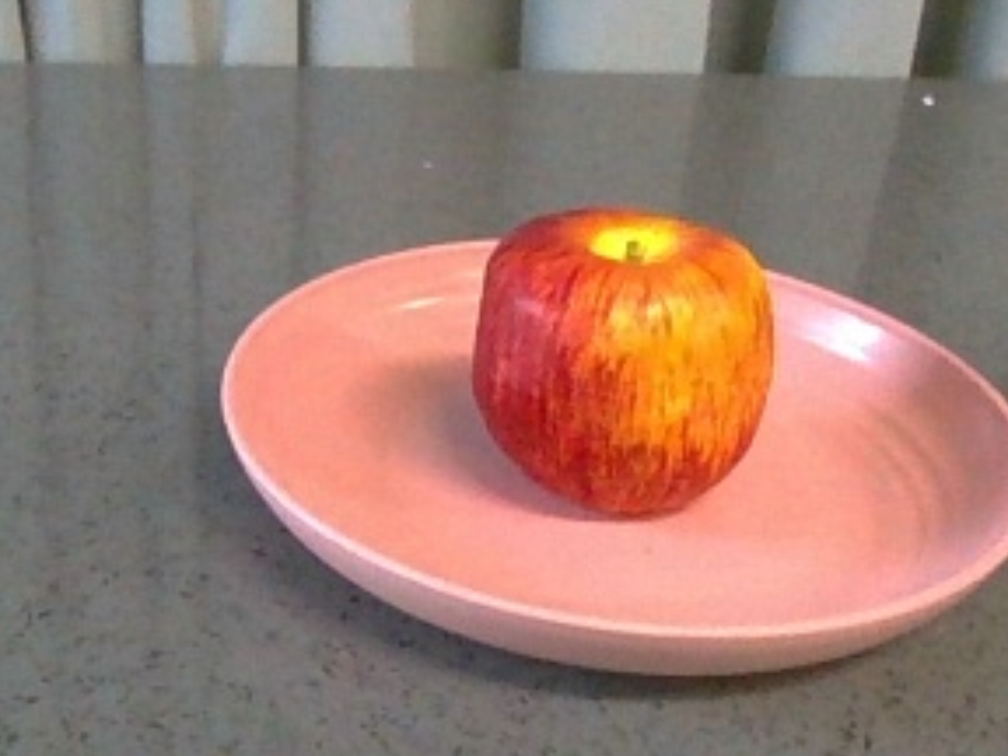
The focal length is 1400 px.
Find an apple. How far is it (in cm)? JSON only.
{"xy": [621, 372], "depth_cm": 29.3}
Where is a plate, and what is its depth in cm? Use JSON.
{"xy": [883, 491], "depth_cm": 34.0}
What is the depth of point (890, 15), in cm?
71.6
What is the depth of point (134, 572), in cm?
31.9
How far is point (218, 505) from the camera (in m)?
0.344
